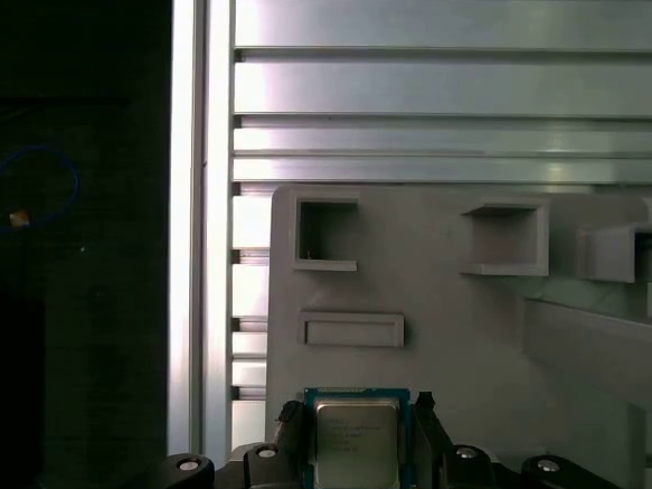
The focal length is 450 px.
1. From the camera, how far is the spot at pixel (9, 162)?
It's 1.136 m away.
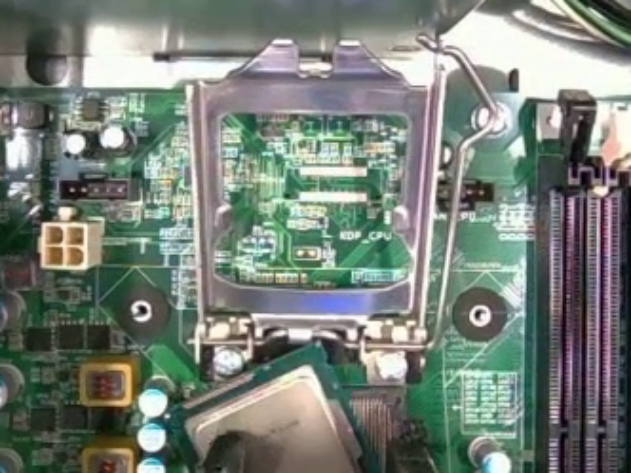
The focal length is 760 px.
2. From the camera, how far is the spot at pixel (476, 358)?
It's 0.172 m away.
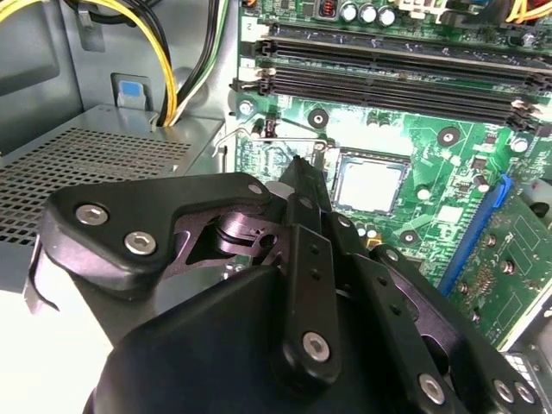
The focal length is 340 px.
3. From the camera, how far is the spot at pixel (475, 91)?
It's 0.175 m away.
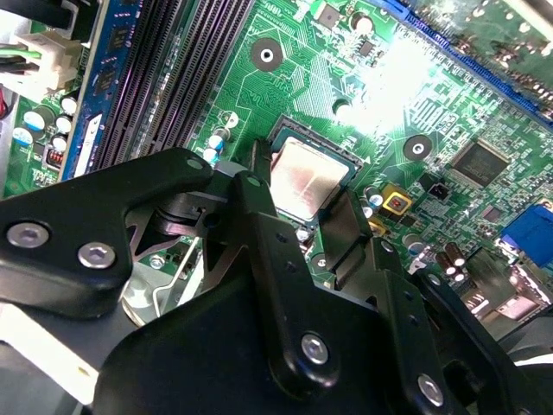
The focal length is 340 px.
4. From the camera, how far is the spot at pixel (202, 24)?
It's 0.122 m away.
